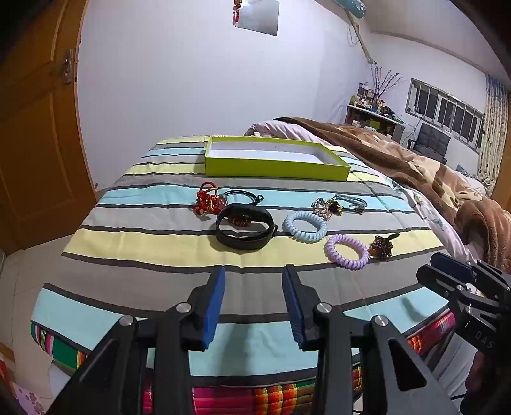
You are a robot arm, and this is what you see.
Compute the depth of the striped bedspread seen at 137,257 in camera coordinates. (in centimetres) Estimated at 17.5 cm.
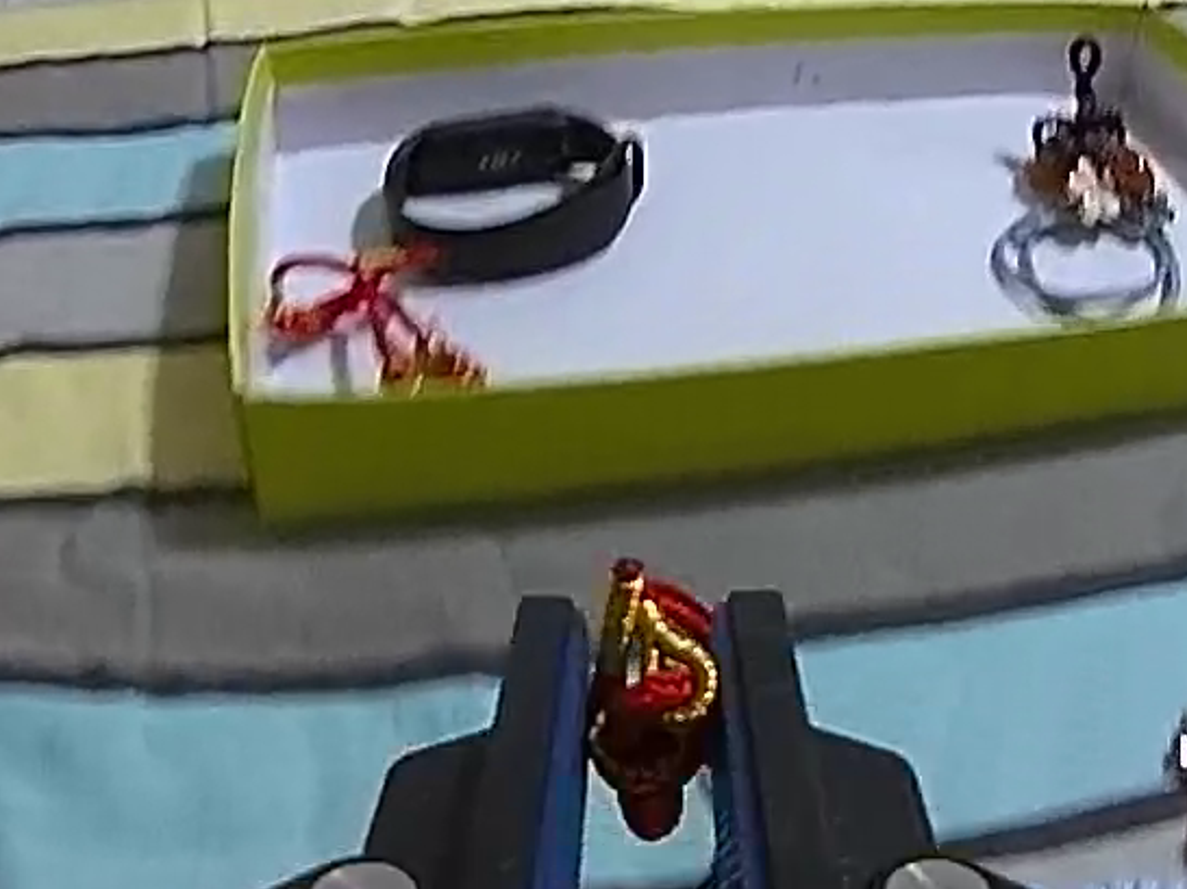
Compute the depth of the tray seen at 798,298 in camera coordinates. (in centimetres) Estimated at 32.5 cm.
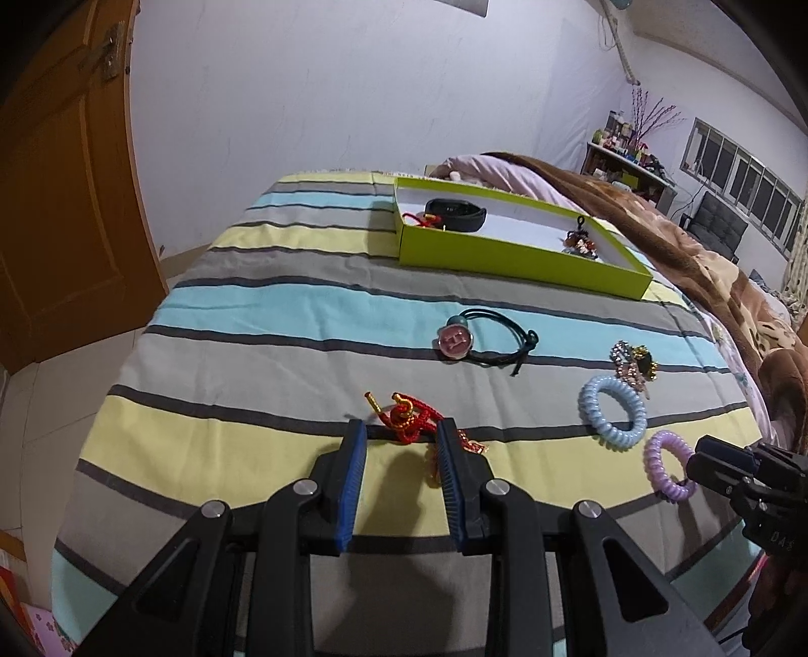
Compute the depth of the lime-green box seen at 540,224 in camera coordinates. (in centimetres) Estimated at 35.9 cm.
